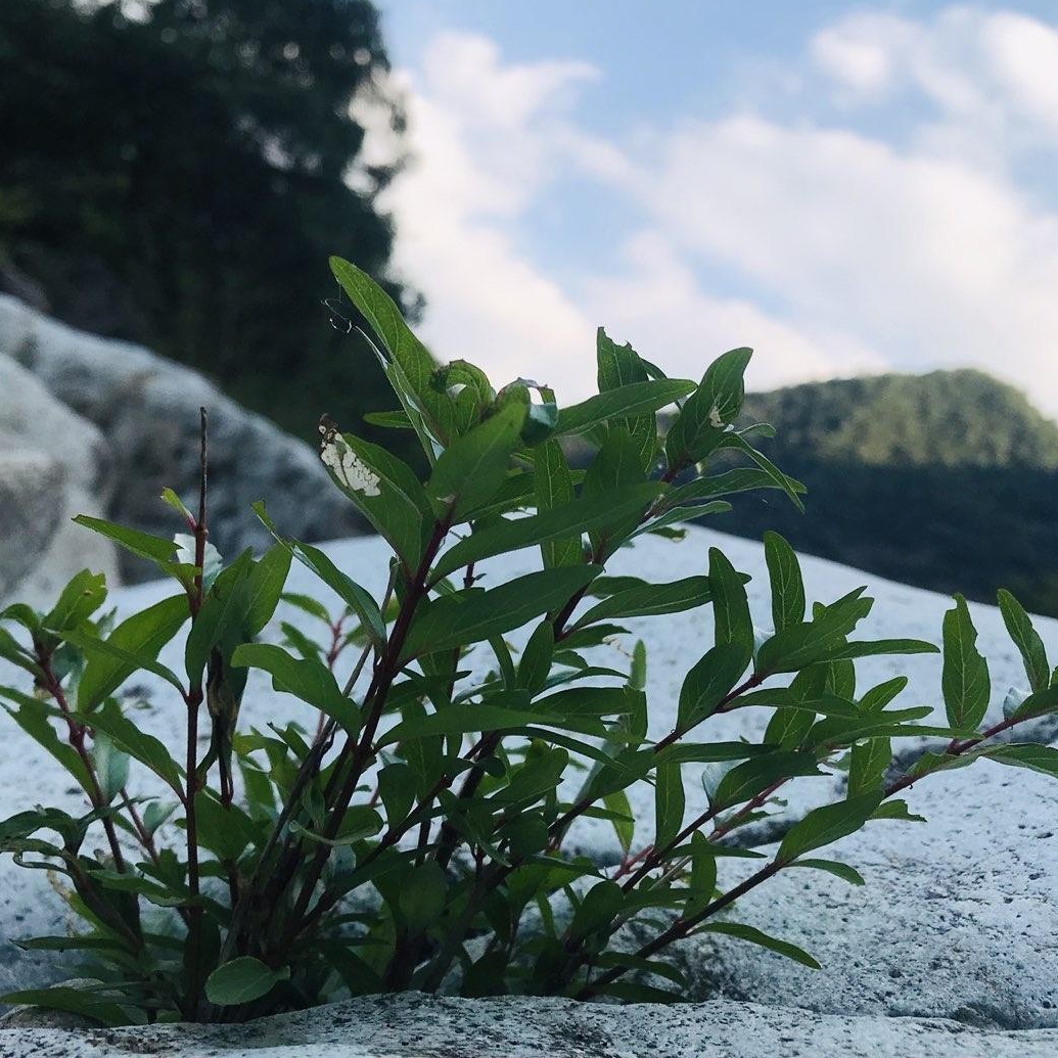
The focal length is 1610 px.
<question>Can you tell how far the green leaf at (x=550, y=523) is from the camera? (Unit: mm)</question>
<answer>Somewhere near 426 mm.</answer>
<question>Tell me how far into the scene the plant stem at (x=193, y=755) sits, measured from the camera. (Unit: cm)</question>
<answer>49.6 cm or so.</answer>
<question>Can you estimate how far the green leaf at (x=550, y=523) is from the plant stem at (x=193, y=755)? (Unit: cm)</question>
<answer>Close to 14.8 cm.</answer>
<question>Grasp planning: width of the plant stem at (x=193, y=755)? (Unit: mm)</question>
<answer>Roughly 3 mm.</answer>
